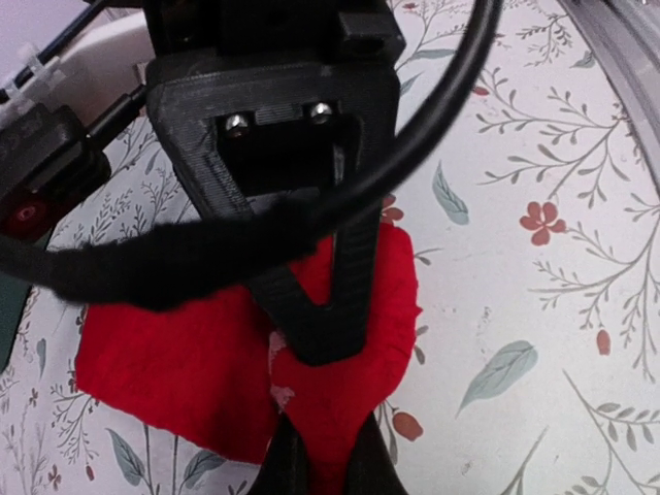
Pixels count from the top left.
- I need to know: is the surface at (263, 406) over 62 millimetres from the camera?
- Yes.
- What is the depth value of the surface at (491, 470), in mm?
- 81 millimetres.
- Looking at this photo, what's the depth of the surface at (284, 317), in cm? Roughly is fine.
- 9 centimetres.
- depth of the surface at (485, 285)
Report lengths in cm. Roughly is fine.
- 11 centimetres.
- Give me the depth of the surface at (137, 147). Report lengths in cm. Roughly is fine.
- 23 centimetres.
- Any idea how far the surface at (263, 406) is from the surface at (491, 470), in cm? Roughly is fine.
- 7 centimetres.
